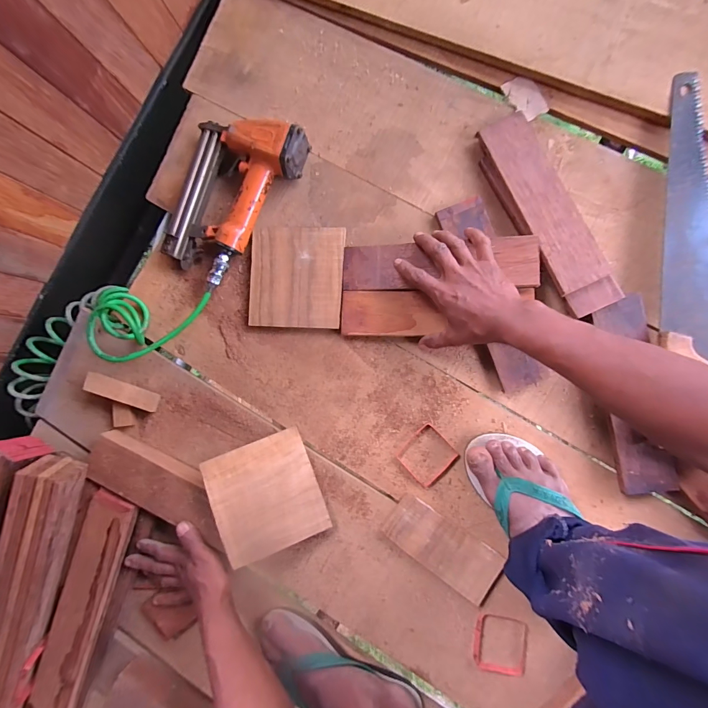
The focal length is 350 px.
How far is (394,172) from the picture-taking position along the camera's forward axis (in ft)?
1.694

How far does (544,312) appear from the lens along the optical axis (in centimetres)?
38.5

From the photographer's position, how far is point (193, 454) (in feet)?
1.794

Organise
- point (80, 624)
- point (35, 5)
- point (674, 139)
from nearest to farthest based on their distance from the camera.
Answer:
point (35, 5) → point (674, 139) → point (80, 624)

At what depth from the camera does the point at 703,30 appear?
446 millimetres

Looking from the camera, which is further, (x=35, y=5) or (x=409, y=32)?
(x=409, y=32)

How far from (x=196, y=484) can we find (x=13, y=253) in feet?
1.398

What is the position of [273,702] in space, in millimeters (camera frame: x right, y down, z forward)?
(-82, 355, 357)

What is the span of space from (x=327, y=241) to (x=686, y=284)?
1.535ft

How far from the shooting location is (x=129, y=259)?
741 millimetres

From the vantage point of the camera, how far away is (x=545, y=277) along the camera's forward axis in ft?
1.590

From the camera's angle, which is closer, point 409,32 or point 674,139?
point 674,139

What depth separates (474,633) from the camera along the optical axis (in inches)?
19.04

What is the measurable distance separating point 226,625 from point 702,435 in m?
0.525

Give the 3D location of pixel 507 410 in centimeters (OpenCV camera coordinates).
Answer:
(21.8, 8.0, 49.5)

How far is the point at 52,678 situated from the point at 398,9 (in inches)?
42.43

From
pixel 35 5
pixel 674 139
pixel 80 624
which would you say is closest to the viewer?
pixel 35 5

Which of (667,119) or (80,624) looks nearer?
(667,119)

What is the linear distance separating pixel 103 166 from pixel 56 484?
47.6 cm

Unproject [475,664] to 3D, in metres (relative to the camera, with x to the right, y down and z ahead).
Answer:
(0.166, 0.425, 0.478)

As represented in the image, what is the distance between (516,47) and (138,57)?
21.16 inches

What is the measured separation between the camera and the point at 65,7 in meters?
0.411

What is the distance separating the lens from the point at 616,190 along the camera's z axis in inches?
18.71
